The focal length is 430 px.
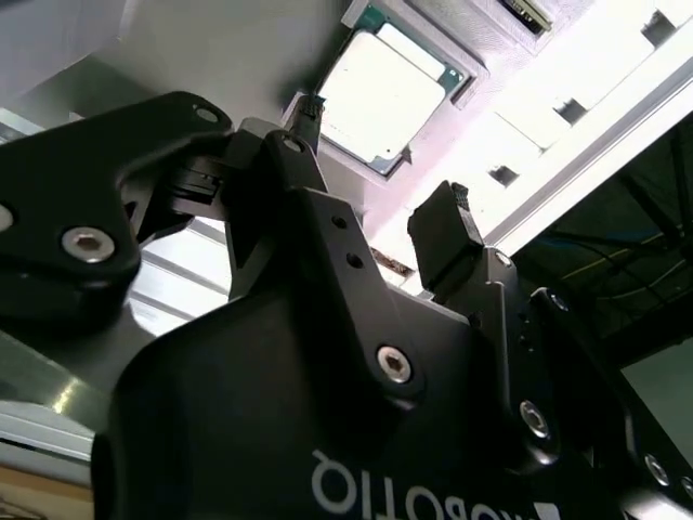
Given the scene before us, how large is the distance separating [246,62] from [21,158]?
0.122m

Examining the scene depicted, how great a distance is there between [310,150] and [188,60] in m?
0.091

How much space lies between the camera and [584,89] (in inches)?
7.20

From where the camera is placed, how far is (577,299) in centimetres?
142.3

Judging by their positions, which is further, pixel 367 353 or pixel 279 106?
pixel 279 106

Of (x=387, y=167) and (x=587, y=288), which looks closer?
(x=387, y=167)

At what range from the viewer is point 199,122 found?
0.104 metres

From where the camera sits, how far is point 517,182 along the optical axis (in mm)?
213

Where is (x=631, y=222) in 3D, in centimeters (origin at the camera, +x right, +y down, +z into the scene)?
(81.0, -10.1, 119.6)

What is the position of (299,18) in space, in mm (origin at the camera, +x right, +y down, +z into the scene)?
(-17, -91, 162)

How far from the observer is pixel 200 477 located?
5.1 centimetres

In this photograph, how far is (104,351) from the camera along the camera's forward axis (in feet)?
0.208

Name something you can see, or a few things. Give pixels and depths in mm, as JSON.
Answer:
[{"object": "cpu", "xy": [384, 96], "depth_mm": 171}]

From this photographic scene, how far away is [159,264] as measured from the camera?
25.5 cm

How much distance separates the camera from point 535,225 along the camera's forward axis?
0.228 metres
